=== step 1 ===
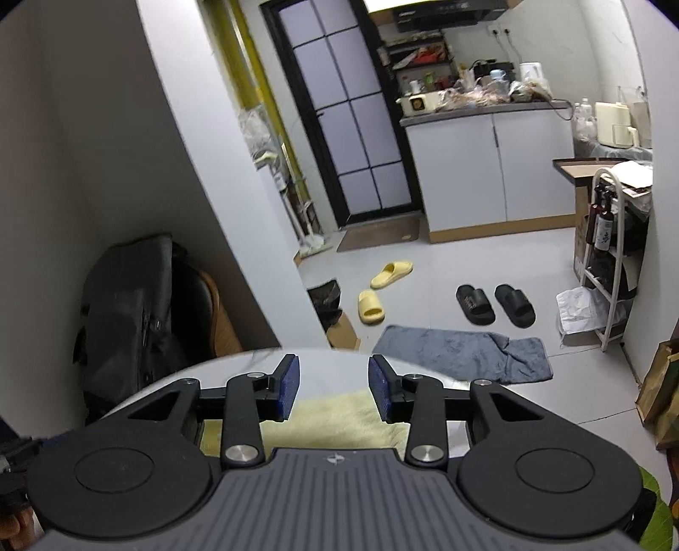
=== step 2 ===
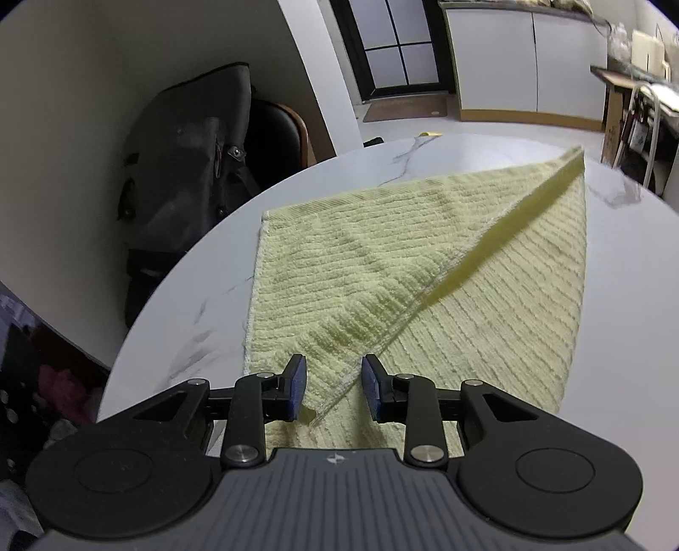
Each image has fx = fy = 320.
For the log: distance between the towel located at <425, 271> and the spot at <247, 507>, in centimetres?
17 cm
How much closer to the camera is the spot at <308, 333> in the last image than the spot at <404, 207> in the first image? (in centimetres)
214 cm
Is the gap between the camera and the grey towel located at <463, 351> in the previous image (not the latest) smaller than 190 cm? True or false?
true
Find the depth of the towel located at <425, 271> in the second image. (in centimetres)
19 cm
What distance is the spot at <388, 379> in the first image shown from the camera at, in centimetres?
10 cm
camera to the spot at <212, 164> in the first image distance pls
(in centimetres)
65 cm
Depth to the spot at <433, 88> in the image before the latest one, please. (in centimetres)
159 cm
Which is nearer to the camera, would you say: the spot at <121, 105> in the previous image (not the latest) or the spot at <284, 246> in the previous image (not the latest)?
the spot at <121, 105> in the previous image (not the latest)
